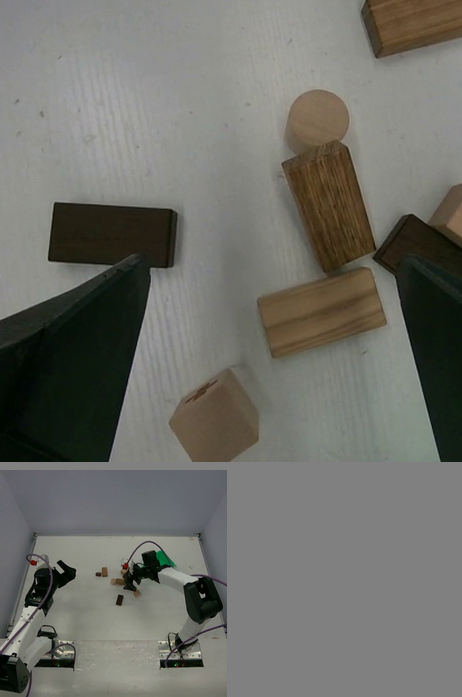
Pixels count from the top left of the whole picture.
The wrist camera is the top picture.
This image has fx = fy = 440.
Q1. Along the gripper's forward direction, how far do the fingertips have left to the brown rectangular block seen at (327, 204)? Measure in millimetres.
A1. 49

Q2. How much do the fingers need to go left or right to get in line with the brown rectangular block seen at (327, 204)? Measure in millimetres.
A2. 23 to the right

Q3. How far should the hand move laterally to line up with the light rectangular block seen at (321, 312)? Measure in millimetres.
A3. 22 to the right

